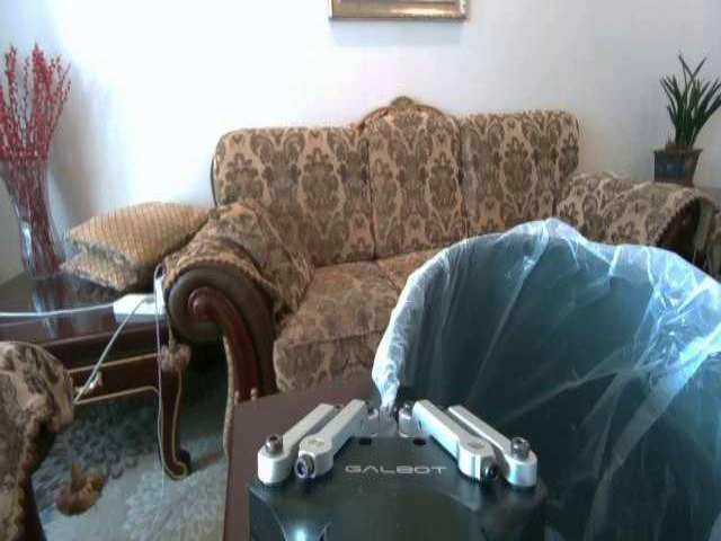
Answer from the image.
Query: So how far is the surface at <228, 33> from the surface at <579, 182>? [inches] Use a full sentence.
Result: The surface at <228, 33> and the surface at <579, 182> sit about 79.6 inches from each other.
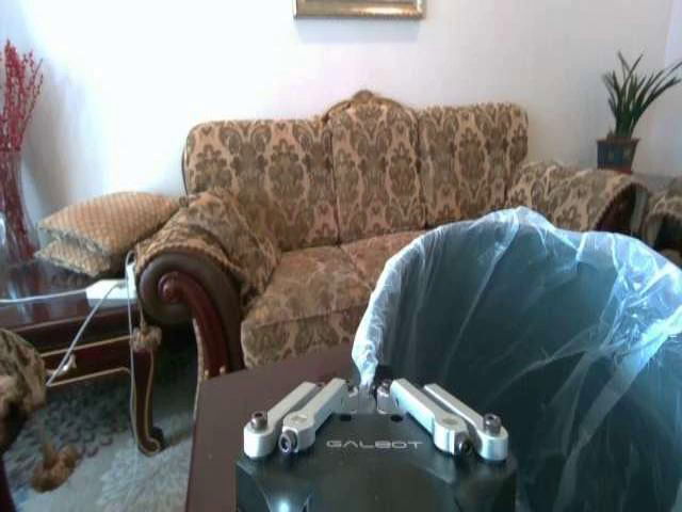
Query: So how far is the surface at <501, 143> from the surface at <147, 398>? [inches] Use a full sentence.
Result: The surface at <501, 143> and the surface at <147, 398> sit about 84.3 inches from each other.
